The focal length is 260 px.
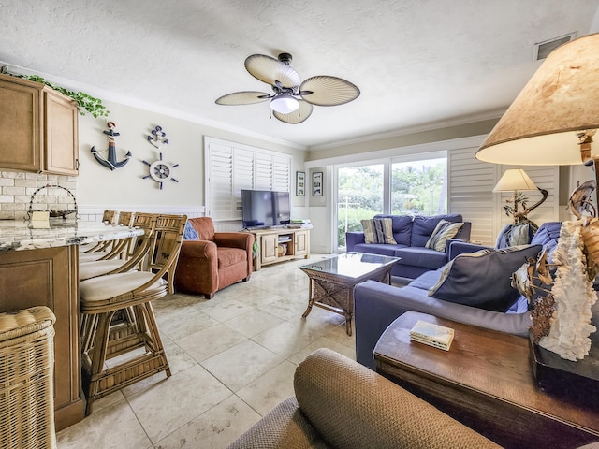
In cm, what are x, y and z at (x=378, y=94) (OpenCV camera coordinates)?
(98, -161, 327)

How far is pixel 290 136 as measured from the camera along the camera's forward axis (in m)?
5.17

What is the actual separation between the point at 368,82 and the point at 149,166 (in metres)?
3.00

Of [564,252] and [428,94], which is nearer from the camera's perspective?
[564,252]

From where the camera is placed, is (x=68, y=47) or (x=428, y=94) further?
(x=428, y=94)

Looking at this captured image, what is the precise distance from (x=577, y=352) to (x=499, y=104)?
13.1 ft

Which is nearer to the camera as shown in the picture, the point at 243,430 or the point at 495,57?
the point at 243,430

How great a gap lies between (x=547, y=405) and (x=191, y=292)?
3.18 m

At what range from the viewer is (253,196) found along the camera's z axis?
181 inches

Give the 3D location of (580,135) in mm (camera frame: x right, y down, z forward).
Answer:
(768, -244, 719)

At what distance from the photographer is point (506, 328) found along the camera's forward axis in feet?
3.33

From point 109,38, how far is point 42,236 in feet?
6.40

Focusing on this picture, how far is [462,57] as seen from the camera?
2.46m

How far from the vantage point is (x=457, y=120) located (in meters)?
4.11

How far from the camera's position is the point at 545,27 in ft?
6.64

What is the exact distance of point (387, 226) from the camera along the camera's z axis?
4.20 m

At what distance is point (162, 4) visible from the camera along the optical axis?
5.96ft

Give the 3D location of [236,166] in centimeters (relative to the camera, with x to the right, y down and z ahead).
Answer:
(-111, -103, 464)

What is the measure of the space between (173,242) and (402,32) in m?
2.34

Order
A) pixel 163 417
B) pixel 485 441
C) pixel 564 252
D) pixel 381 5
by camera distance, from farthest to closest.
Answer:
pixel 381 5
pixel 163 417
pixel 564 252
pixel 485 441

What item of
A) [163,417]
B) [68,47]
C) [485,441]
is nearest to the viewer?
[485,441]

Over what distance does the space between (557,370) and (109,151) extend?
4097mm

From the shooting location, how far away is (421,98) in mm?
3396
